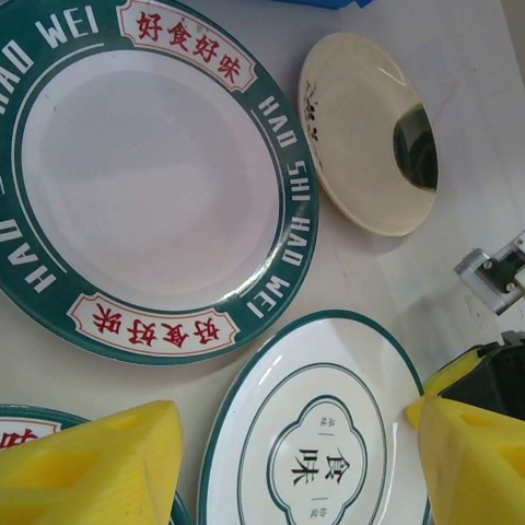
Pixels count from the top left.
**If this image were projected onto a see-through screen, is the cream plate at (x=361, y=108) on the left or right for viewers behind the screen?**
left

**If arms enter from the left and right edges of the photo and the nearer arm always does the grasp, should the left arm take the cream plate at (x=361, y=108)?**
no

